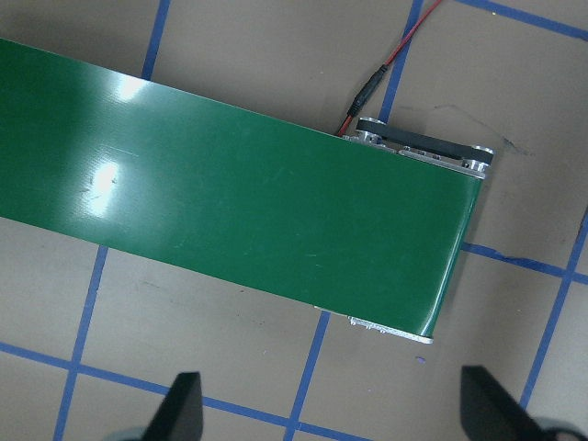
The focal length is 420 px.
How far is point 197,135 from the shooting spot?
372 millimetres

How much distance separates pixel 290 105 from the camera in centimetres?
43.4

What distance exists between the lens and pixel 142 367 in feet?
1.51

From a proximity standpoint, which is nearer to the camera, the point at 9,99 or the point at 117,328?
the point at 9,99

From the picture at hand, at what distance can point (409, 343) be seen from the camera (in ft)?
1.50

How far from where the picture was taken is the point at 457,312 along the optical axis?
1.494 feet

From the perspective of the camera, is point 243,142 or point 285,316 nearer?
point 243,142

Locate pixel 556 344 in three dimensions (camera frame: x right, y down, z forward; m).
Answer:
(0.281, 0.135, 0.459)

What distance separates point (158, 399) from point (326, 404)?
0.603ft

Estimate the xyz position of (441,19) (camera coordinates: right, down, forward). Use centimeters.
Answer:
(14.4, -20.1, 42.6)

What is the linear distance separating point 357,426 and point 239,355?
153 millimetres

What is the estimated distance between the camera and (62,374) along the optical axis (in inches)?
18.13

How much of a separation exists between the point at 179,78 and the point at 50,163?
0.15 meters

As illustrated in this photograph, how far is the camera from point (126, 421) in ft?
1.53

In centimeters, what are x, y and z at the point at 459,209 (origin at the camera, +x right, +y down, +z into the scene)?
(14.3, -1.0, 37.5)

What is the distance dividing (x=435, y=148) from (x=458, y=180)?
0.127 ft

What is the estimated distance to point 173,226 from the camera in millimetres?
379

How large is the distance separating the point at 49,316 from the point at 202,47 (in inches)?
12.87

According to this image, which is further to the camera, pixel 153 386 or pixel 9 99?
pixel 153 386

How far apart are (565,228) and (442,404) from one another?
0.758ft

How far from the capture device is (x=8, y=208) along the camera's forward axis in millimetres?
375
